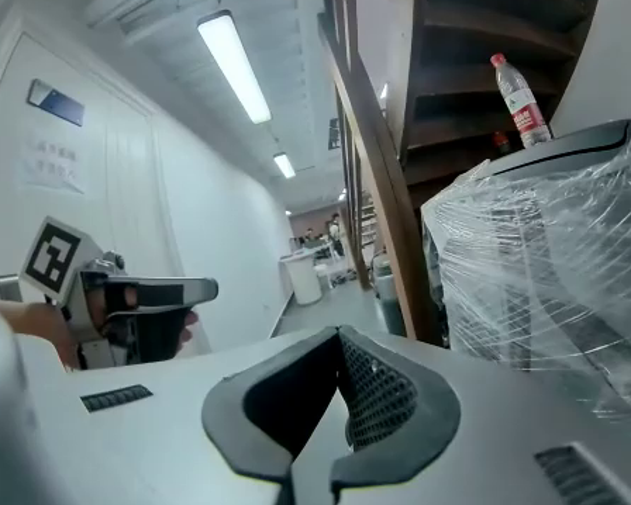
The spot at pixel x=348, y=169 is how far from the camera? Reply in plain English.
The depth is 1.76 m.
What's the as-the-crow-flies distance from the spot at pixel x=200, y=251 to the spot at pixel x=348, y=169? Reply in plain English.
That's roughly 1.38 m.
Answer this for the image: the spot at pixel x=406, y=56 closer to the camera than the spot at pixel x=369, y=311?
Yes
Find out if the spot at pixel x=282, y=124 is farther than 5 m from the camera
No
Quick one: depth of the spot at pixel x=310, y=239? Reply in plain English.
About 4.40 m.
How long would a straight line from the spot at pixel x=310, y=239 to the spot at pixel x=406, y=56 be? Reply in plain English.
Straight line: 3.92 m.
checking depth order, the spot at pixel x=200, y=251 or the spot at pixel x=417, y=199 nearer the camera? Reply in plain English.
The spot at pixel x=417, y=199, it seems.
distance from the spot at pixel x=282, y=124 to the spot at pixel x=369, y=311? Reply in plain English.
2.66 m or so.
